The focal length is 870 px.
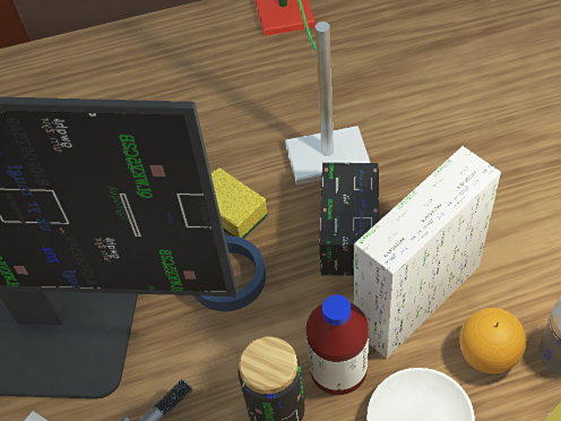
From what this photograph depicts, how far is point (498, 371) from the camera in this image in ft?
3.24

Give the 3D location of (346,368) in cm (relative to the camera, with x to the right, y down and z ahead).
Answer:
(7.3, 17.5, 96.1)

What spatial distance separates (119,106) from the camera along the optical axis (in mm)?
730

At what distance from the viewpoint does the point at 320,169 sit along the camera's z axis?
47.03 inches

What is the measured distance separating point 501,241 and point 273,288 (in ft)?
1.00

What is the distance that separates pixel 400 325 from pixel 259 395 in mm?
197

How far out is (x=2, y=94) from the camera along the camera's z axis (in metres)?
1.33

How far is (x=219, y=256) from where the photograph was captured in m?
0.91

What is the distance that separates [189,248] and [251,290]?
20.0 cm

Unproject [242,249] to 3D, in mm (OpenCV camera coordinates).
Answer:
(-48, 50, 1128)

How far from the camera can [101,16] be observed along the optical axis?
2.38m

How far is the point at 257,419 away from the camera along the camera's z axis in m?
0.96

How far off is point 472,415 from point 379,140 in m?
0.43

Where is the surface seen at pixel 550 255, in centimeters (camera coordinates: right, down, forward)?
(34.9, 5.8, 110.7)

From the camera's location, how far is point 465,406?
98.0 centimetres

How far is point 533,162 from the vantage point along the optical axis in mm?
1195
